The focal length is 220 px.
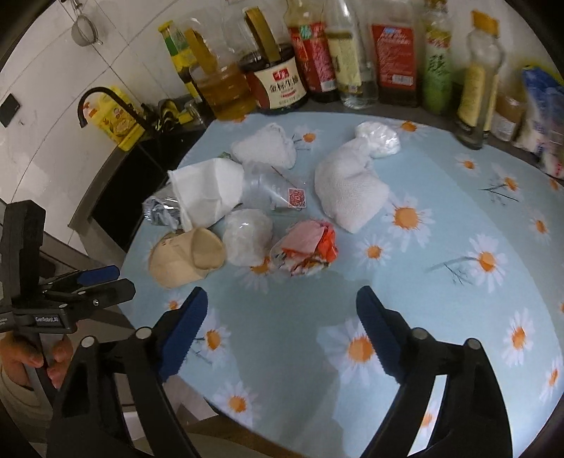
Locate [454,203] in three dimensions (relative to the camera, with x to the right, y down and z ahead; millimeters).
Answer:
(193, -34, 179)

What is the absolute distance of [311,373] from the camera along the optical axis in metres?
0.16

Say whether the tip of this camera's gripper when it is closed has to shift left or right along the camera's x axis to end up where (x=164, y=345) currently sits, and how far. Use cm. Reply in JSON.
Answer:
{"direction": "left", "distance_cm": 4.5}

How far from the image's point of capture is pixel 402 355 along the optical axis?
0.06 metres

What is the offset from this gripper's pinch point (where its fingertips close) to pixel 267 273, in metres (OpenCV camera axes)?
(-0.014, 0.004, 0.092)

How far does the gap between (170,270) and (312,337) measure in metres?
0.17

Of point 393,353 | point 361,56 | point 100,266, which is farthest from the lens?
point 100,266

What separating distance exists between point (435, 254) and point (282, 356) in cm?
17.4

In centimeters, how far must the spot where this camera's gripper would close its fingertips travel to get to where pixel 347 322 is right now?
8.5

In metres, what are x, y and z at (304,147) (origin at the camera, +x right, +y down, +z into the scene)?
(0.035, -0.121, 0.285)

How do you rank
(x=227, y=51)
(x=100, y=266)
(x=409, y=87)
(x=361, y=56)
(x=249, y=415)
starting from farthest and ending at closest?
(x=100, y=266)
(x=227, y=51)
(x=409, y=87)
(x=361, y=56)
(x=249, y=415)

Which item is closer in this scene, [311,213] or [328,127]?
[311,213]

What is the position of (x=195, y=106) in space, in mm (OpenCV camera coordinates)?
(-189, -287, 400)

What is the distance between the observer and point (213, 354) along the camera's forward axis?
198 mm

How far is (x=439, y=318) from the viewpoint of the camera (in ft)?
0.47

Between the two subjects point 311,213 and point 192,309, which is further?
point 311,213

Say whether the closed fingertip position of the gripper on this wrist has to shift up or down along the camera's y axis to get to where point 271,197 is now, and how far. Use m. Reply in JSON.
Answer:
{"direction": "up", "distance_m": 0.073}

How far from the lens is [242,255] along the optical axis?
8.01 inches

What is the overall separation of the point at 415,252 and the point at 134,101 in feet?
2.93

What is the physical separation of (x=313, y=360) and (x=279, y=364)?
0.03 meters

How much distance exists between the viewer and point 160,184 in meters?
0.71

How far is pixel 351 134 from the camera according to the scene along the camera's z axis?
269mm

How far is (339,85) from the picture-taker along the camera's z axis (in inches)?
10.52

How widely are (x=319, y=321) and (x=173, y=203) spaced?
7.85 inches

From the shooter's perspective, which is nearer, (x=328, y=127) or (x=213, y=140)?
(x=328, y=127)

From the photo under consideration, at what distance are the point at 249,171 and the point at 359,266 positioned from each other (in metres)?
0.15

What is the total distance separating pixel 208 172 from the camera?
22.8 centimetres
